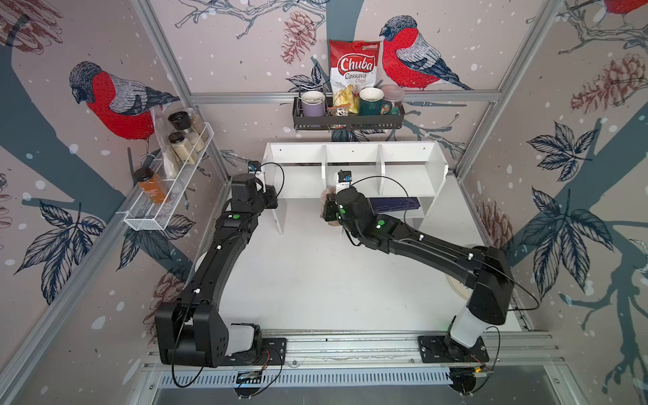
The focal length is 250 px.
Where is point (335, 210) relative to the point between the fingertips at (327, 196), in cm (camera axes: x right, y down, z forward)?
2.3, 3.8, -10.3
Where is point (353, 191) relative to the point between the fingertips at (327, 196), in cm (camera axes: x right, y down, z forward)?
6.5, -1.3, -19.7
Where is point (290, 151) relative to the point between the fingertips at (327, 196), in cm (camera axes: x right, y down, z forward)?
-12.9, -15.5, 6.3
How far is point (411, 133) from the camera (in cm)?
114.3
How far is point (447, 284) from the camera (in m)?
0.88
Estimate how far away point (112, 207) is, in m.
0.65
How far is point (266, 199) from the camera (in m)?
0.72
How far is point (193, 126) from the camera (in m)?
0.84
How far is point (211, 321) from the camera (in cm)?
40.1
